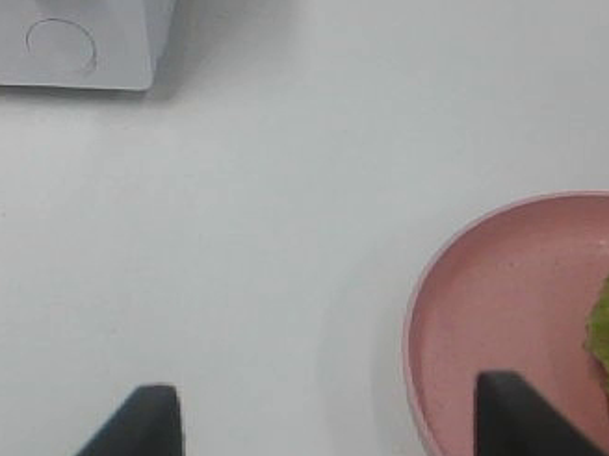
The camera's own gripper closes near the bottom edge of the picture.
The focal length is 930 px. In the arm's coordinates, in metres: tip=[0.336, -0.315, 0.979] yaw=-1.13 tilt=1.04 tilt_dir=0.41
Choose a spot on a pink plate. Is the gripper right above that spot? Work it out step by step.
Pink plate: pixel (504, 299)
Spot straight below the gripper: below the picture
Error right in the picture ≈ 0.107 m
Error up in the picture ≈ 0.182 m
Picture right, in the arm's axes = (cos(yaw), sin(yaw)) = (cos(-1.13), sin(-1.13)) = (0.427, -0.904)
Picture up, in the arm's axes = (-sin(yaw), cos(yaw)) = (0.904, 0.427)
Move = error right × picture right + error up × picture up = 0.107 × (0.427, -0.904) + 0.182 × (0.904, 0.427) = (0.210, -0.019) m
Target = tip + move = (0.336, -0.315) + (0.210, -0.019) = (0.546, -0.334) m
Length of the move = √(0.210² + (-0.019)²) = 0.211 m
Lined up (within 0.02 m)? 0.211 ≥ 0.02, so no
